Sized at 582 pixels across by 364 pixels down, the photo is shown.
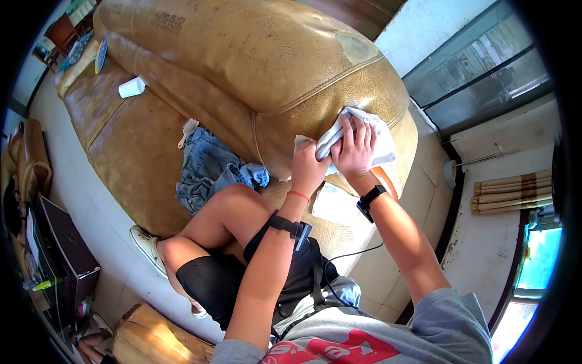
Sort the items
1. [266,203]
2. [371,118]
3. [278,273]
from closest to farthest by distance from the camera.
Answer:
1. [278,273]
2. [371,118]
3. [266,203]

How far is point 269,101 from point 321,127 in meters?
0.148

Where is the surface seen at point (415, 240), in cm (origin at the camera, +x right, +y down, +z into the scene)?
(25.4, 11.7, 28.0)

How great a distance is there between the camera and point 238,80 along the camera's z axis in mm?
435

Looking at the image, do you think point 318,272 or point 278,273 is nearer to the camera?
point 278,273

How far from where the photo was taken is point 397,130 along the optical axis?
1.610ft

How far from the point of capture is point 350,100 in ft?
1.243

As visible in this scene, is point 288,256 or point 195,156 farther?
point 195,156

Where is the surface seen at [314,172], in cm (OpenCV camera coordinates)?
(6.4, -1.5, 39.0)

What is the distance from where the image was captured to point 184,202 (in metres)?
0.654

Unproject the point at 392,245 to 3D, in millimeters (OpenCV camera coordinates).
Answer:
(224, 137, 319)

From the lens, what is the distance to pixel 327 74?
1.175ft

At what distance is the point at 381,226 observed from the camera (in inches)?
13.93

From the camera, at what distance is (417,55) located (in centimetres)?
90.1

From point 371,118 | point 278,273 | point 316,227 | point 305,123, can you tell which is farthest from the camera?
point 316,227

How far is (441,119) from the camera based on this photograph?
1361mm

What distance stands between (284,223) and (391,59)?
1.560 meters

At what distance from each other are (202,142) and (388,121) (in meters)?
0.665

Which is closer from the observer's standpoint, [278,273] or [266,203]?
[278,273]

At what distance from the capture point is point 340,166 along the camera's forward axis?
419 millimetres

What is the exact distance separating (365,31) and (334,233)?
230.9cm

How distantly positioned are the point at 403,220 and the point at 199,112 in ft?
2.483

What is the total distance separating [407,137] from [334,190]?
12.72 inches
